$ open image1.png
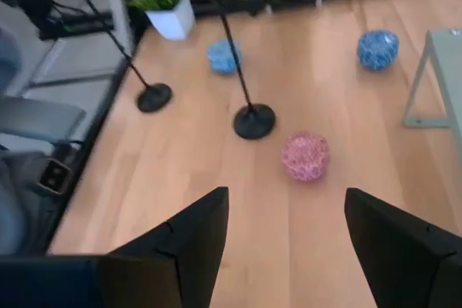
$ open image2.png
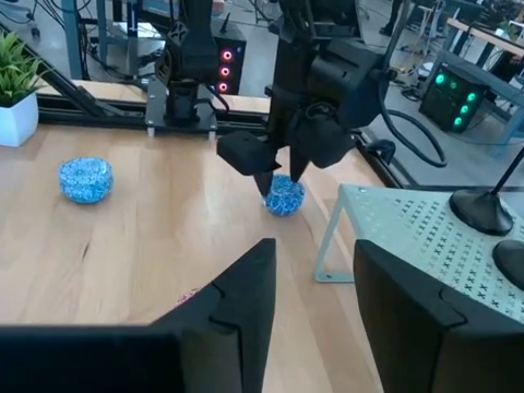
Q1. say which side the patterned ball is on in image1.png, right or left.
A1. Right

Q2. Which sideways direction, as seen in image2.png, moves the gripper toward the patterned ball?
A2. Left

